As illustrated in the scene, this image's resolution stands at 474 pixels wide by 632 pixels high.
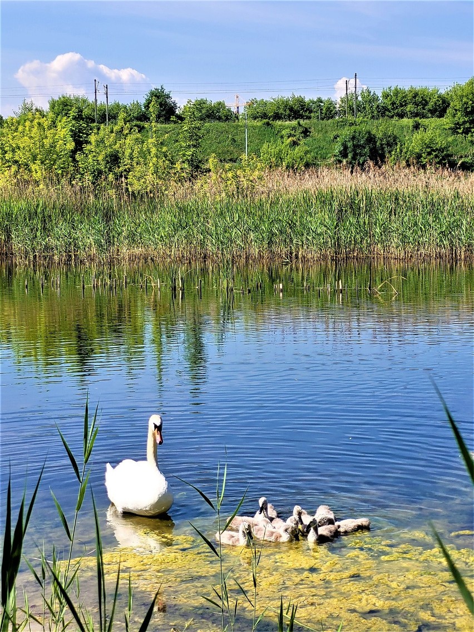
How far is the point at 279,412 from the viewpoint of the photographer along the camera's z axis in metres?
8.03

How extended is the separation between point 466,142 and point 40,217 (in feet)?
134

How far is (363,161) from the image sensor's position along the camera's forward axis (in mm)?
48094

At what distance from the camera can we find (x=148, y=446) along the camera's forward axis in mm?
5758

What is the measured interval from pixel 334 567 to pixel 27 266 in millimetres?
20336

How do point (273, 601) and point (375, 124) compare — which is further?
point (375, 124)

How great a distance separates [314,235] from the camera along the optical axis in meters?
22.1

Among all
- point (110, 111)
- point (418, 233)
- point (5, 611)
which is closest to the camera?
point (5, 611)

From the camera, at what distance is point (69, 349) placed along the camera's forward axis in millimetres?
11547

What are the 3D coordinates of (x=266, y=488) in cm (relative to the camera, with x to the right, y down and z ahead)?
(23, 133, 612)

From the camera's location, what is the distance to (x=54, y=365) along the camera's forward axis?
10.6m

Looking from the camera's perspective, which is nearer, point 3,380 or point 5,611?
point 5,611

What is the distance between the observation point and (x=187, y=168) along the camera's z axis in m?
33.9

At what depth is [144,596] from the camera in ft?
14.9

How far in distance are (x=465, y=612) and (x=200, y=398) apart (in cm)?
476

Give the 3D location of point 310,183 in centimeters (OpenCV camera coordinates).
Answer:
(230, -415, 2492)

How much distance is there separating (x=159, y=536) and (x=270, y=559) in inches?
35.3

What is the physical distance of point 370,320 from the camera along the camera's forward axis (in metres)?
13.2

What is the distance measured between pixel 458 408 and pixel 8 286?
13.4m

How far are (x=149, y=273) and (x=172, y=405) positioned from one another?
12549 mm

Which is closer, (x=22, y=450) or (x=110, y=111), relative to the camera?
(x=22, y=450)

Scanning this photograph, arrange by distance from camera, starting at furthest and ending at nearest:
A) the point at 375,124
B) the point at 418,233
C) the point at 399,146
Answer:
1. the point at 375,124
2. the point at 399,146
3. the point at 418,233

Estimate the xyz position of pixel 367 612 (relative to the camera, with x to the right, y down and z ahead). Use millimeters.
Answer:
(701, 1591, 4262)
